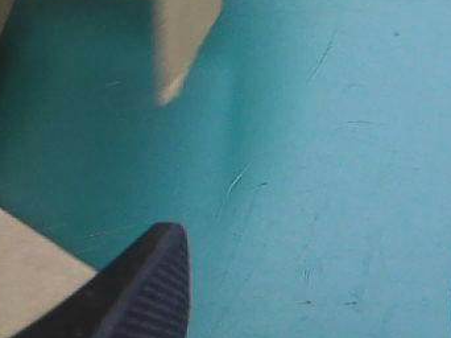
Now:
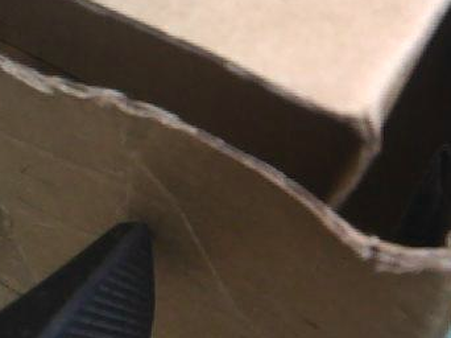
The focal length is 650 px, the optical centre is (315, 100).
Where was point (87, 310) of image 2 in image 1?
on the gripper
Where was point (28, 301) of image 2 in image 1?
on the gripper
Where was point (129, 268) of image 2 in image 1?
on the gripper
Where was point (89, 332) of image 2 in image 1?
on the gripper
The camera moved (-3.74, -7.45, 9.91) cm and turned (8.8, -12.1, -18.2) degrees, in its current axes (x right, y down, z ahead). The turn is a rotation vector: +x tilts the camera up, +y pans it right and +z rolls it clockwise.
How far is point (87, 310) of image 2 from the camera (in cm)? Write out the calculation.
Match in image 1: it moves with the camera, so can't triangulate
Depth ≈ 9.1 cm
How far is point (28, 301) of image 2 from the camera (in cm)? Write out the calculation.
Match in image 1: it moves with the camera, so can't triangulate
Depth ≈ 8.9 cm
